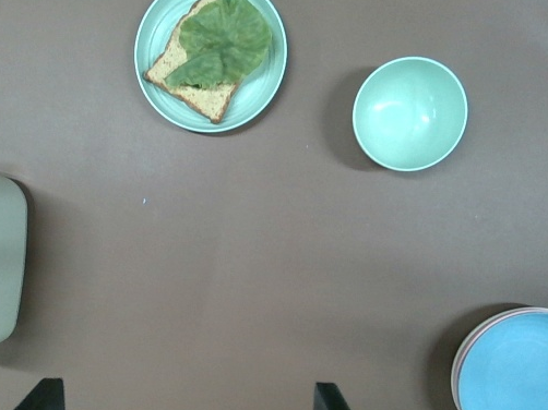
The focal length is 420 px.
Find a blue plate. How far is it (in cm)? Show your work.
Pixel: (258, 88)
Edges: (134, 56), (286, 56)
Size in pixels = 286 - 134 = 152 px
True size ≈ 19.8 cm
Distance from the camera = focal length · true size / size in pixels = 420 · 19.8 / 152 = 54.7 cm
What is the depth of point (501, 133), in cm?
54.8
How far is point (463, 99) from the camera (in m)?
0.499
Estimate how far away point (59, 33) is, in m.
0.578
